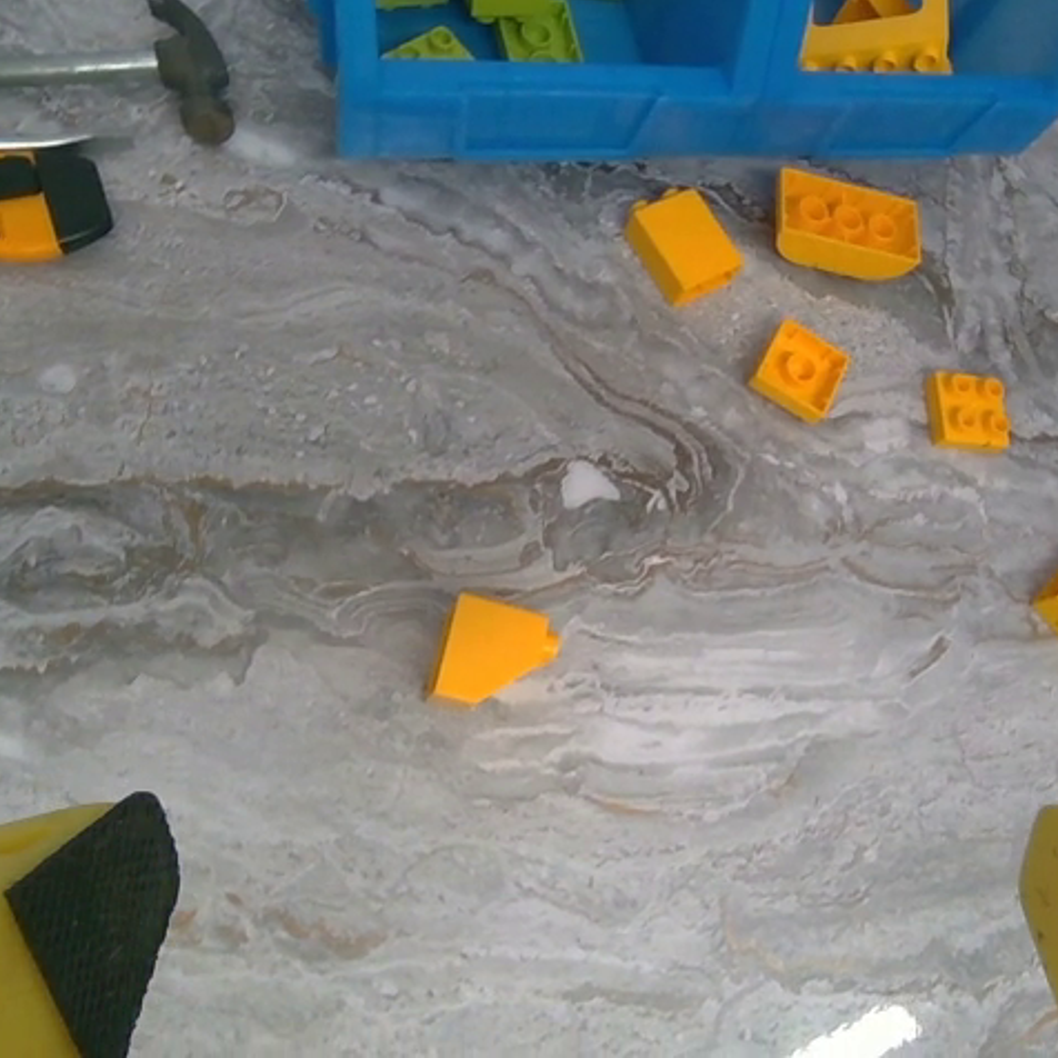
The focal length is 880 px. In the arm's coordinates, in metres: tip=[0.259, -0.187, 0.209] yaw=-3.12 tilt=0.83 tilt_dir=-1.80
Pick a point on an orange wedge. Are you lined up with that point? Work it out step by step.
Orange wedge: at (490, 650)
Going straight down, the gripper lands at: (422, 847)
Offset right in the image: about 0.014 m
Offset up in the image: about 0.056 m
Image right, in the arm's axes = (cos(yaw), sin(yaw)) = (cos(-3.12), sin(-3.12)) = (-1.000, -0.022)
Image up, in the arm's axes = (-sin(yaw), cos(yaw)) = (0.022, -1.000)
Move = offset right * image right + offset up * image up = 0.014 * (-1.000, -0.022) + 0.056 * (0.022, -1.000) = (-0.013, -0.056) m
Goal = tip + move = (0.259, -0.187) + (-0.013, -0.056) = (0.246, -0.243) m
Distance to move = sqrt((-0.013)^2 + (-0.056)^2) = 0.057 m
Lined up (within 0.02 m)? 0.057 >= 0.02, so no
